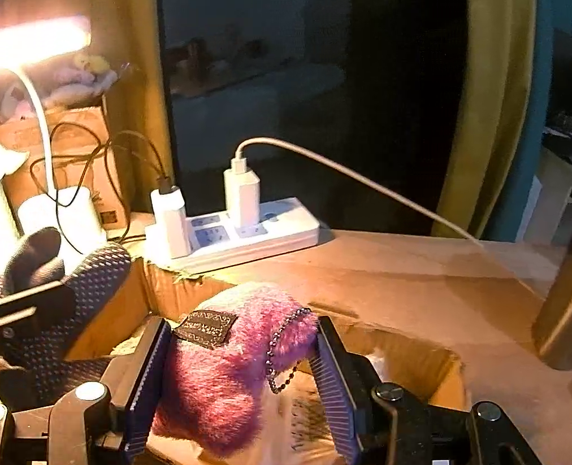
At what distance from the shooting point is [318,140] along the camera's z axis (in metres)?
0.779

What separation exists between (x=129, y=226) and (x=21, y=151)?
17.2 cm

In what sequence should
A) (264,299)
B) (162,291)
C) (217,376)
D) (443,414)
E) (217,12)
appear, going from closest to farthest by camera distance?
(443,414) < (217,376) < (264,299) < (162,291) < (217,12)

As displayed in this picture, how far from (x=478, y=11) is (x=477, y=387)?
2.395 ft

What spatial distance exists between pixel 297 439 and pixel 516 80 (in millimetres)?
869

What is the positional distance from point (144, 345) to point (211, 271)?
10.46 inches

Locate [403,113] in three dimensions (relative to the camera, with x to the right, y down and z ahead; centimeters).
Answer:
(30.9, -30.0, 82.2)

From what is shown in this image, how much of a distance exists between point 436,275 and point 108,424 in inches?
14.37

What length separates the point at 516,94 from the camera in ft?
2.172

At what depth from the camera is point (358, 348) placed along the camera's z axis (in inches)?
8.88

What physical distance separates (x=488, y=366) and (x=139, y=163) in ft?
1.599

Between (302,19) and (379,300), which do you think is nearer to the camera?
(379,300)

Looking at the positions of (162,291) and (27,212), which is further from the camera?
(27,212)

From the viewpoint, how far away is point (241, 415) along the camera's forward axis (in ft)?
0.294

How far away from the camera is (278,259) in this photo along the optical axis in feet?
1.259

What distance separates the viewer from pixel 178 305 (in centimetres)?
27.8

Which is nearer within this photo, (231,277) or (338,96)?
(231,277)

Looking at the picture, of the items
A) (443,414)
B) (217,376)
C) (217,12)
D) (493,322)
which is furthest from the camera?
(217,12)

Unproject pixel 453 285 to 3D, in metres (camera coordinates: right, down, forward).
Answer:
(0.186, 0.057, 0.350)

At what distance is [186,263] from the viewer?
0.341m

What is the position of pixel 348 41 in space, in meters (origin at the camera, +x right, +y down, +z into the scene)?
(0.151, -0.421, 0.685)

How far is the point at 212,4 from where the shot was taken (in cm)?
53.8

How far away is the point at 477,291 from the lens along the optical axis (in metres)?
0.342
